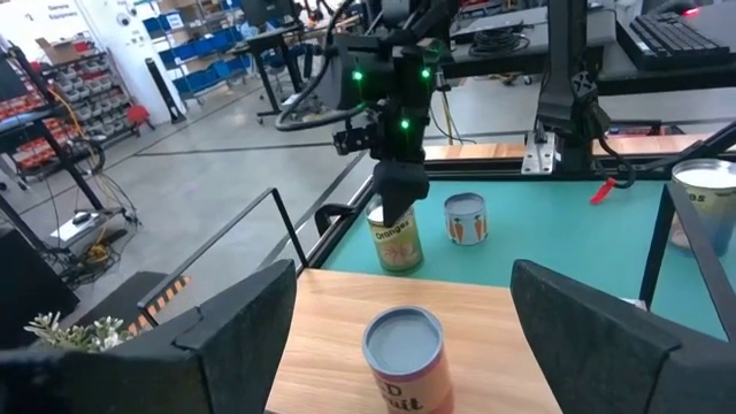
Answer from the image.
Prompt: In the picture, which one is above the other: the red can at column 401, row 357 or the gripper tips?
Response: the gripper tips

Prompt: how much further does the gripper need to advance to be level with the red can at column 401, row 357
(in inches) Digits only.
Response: 5.4

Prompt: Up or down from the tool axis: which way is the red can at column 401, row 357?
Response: down

